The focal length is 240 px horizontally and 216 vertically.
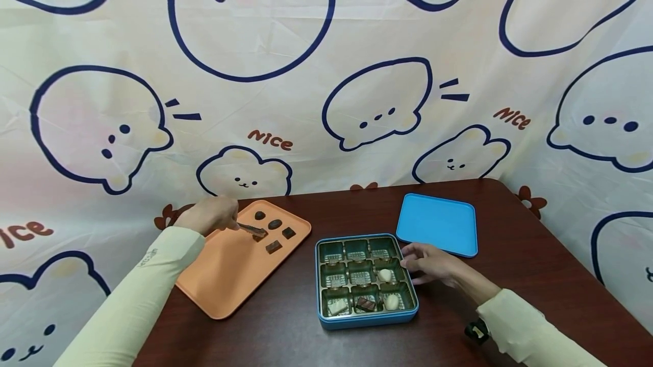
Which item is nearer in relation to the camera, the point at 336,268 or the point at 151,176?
the point at 336,268

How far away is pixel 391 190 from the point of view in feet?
2.54

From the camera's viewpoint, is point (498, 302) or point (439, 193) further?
point (439, 193)

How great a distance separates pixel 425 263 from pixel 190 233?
1.302 feet

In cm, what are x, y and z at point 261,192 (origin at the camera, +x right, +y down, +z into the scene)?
(-20.8, 2.6, 71.7)

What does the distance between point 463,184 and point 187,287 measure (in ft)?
2.62

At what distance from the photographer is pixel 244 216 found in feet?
2.19

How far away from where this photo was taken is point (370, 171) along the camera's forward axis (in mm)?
718

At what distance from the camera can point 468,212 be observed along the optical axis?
0.63m

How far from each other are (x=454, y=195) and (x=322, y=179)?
38.7cm

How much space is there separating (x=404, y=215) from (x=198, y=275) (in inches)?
20.29

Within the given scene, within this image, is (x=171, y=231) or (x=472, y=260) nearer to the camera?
(x=171, y=231)

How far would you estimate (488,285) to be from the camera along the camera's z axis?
0.37 m

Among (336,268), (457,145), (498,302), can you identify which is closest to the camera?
(498,302)

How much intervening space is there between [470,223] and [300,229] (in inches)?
16.80

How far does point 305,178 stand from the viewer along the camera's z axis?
0.70 meters

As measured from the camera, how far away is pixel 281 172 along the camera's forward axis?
671 mm

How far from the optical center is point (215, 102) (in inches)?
20.00

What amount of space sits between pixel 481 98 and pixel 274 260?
640mm

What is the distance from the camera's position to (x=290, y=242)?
0.60 meters

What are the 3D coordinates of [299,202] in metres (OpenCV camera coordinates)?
(-0.102, 0.062, 0.750)

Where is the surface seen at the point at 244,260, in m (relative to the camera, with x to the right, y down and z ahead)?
(-0.207, 0.199, 0.574)

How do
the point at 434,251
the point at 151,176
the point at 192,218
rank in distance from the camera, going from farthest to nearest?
1. the point at 151,176
2. the point at 434,251
3. the point at 192,218
